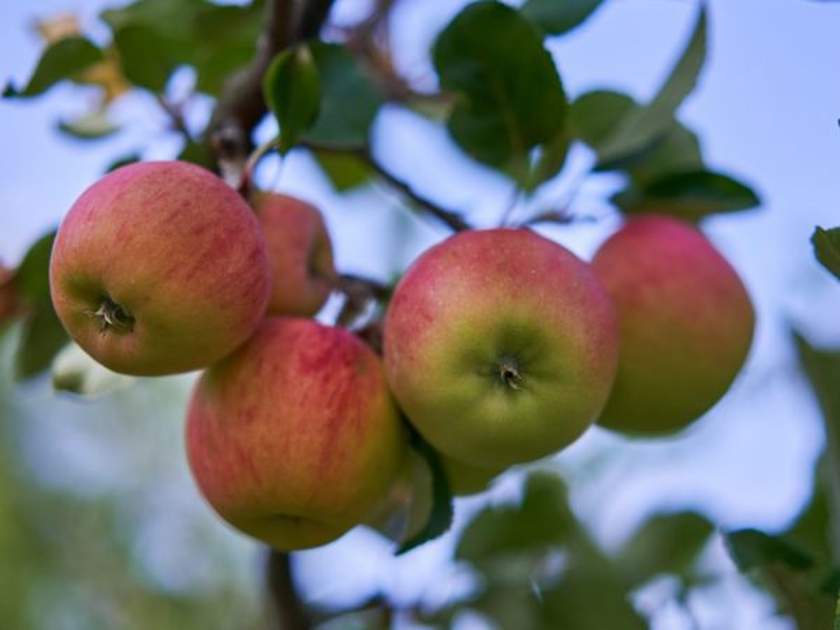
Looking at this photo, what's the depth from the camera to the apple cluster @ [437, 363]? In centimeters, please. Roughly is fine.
50 cm

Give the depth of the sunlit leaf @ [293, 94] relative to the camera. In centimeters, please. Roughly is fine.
56 cm

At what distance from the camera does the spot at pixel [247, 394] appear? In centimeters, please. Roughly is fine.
52 cm

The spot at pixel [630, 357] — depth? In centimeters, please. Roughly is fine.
56 cm

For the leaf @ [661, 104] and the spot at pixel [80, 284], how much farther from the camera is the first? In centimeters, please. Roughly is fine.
12 cm

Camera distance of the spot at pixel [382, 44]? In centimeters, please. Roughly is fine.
83 cm

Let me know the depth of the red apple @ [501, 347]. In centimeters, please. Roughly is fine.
50 cm

